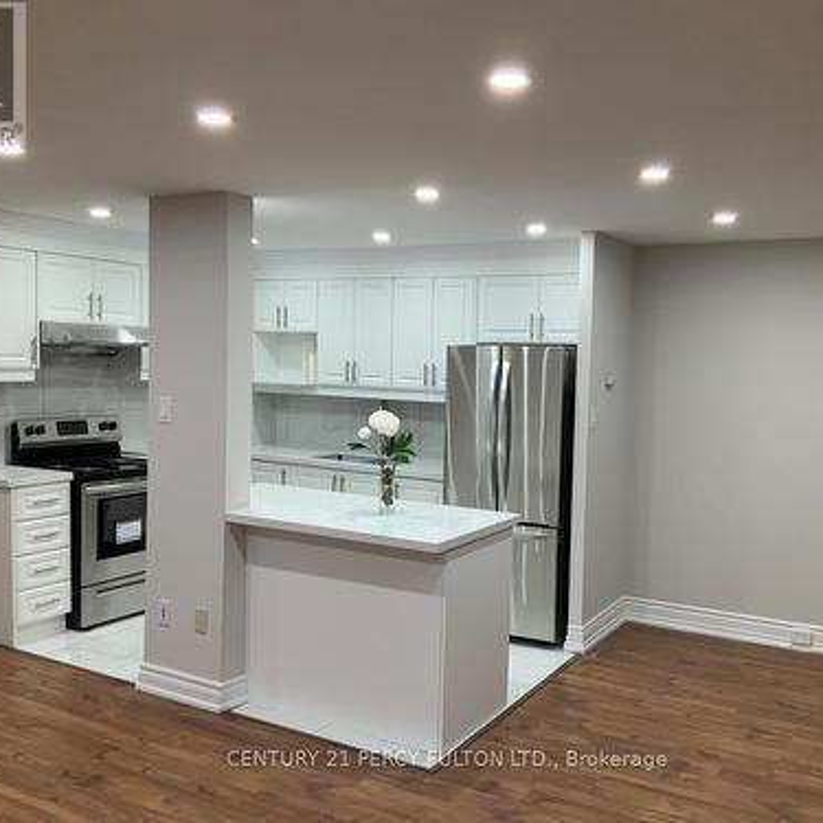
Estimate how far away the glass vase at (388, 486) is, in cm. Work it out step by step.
Endpoints: (388, 461), (387, 511)
Real span ≈ 23.8 cm
Apparent span = √((388 − 387)² + (511 − 461)²) = 50 px
Focal length ≈ 860 px
Depth = focal length × real span ÷ apparent span = 860 × 23.8 ÷ 50 = 409.4 cm
